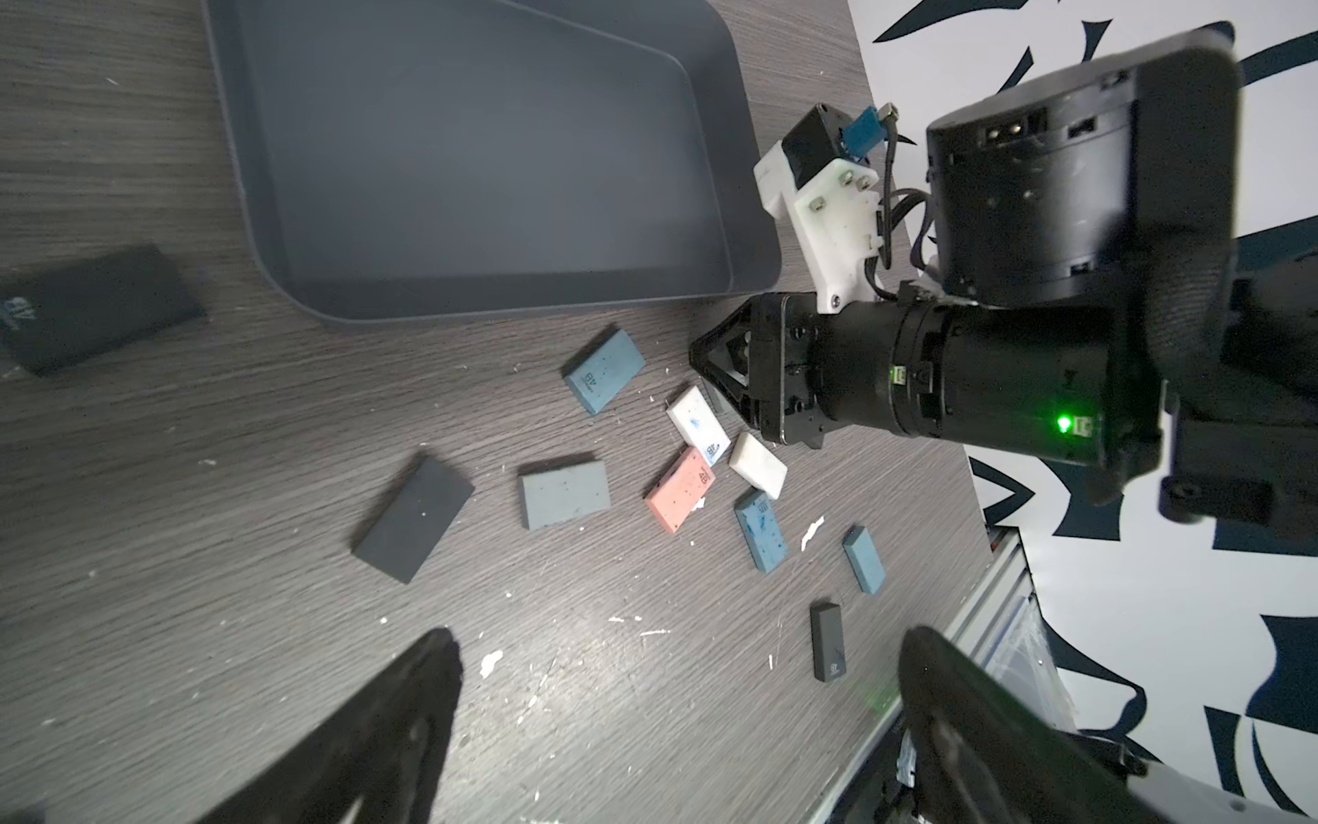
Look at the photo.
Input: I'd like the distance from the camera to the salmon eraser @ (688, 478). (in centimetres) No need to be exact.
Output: Maybe 28 cm.
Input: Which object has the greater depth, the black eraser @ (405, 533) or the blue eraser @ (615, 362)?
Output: The blue eraser sits farther back.
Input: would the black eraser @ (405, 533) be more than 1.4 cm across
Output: Yes.
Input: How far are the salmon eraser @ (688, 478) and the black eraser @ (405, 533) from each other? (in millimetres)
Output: Close to 152 mm.
